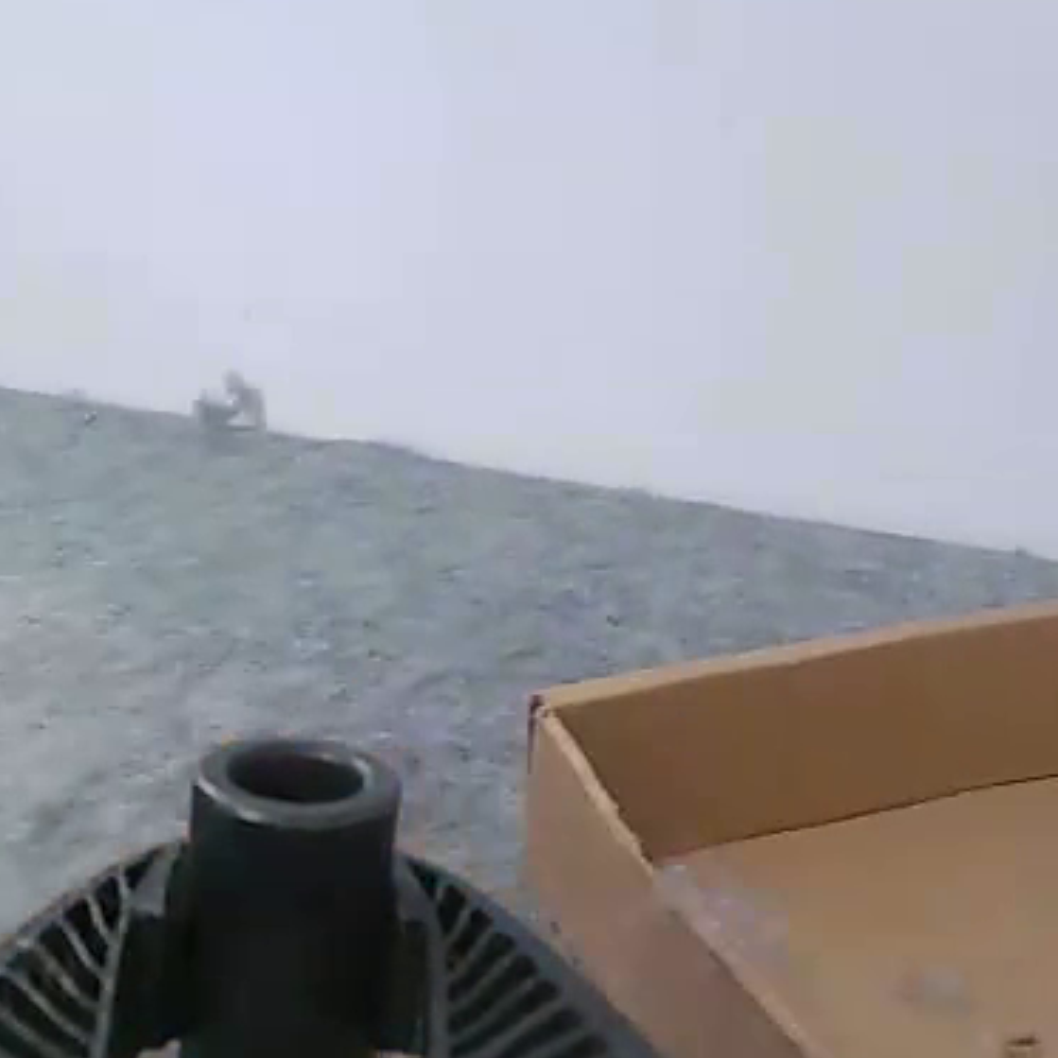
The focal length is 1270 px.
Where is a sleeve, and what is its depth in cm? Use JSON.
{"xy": [279, 988], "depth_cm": 10.8}
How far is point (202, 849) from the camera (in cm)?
10.9
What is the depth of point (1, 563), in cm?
43.1
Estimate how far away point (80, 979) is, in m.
0.099
